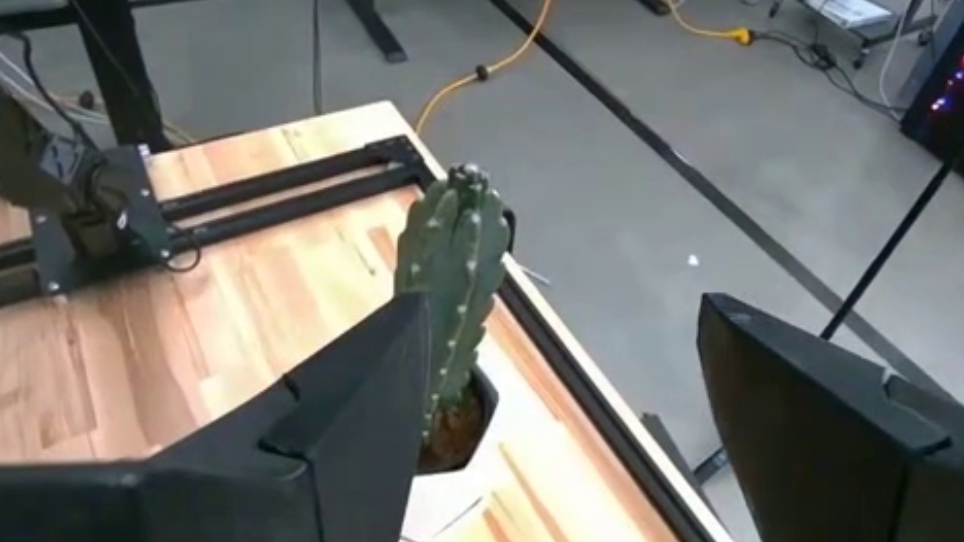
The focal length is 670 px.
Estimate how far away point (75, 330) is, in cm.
66.6
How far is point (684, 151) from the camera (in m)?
2.48
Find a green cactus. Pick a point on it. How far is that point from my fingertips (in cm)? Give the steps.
Where the fingertips would meet: pixel (573, 316), depth ≈ 10.9 cm
Green cactus: pixel (452, 277), depth ≈ 36.8 cm
Forward = object depth - fingertip depth = 36.8 - 10.9 = 25.9 cm
Right of the fingertips ≈ -4.2 cm
Down from the fingertips ≈ 2.3 cm
Straight-line distance = sqrt(forward^2 + right^2 + down^2) = sqrt(25.9^2 + (-4.2)^2 + 2.3^2) = 26.3 cm
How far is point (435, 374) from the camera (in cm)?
42.5
